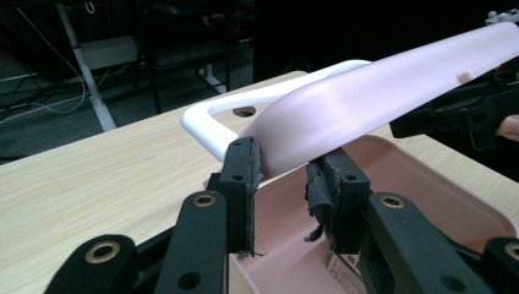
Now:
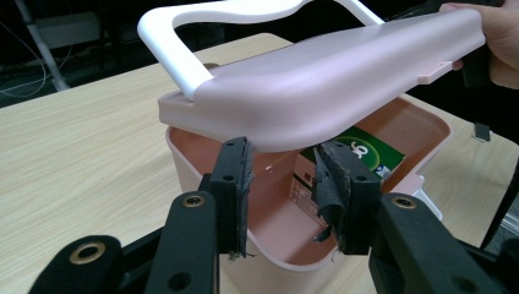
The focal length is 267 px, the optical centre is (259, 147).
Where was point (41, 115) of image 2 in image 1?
[85, 159]
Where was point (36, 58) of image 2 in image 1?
[77, 76]
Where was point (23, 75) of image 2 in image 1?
[65, 91]
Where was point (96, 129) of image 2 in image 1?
[135, 176]
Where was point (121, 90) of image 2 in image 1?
[160, 133]
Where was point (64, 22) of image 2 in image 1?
[105, 46]
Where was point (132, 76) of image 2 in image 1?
[170, 117]
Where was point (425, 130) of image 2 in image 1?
[484, 222]
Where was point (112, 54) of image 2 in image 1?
[145, 73]
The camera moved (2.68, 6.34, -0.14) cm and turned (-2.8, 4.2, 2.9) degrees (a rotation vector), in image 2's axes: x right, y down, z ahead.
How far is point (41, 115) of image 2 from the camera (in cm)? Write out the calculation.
Same point in image 1: (85, 159)
Lens distortion: small
With the camera's turn undone = (85, 159) rotated by (2.8, -4.2, -2.9) degrees = (57, 156)
Disparity in y = 156 − 115 = 41 px
Pixels from centre = 156 − 147 = 9 px
Depth = (focal length × move down − pixels from centre × move ahead) / disparity = (267 × 6.34 − 9 × (-0.14)) / 41 = (1692.78 − (-1.26)) / 41 = 1694.04 / 41 = 41.3 cm
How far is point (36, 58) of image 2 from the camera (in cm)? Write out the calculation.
Same point in image 1: (77, 76)
Lens distortion: small
With the camera's turn undone = (77, 76) rotated by (2.8, -4.2, -2.9) degrees = (40, 68)
Disparity in y = 68 − 58 = 10 px
Pixels from centre = 68 − 147 = -79 px
Depth = (focal length × move down − pixels from centre × move ahead) / disparity = (267 × 6.34 − (-79) × (-0.14)) / 10 = (1692.78 − 11.06) / 10 = 1681.72 / 10 = 168.2 cm
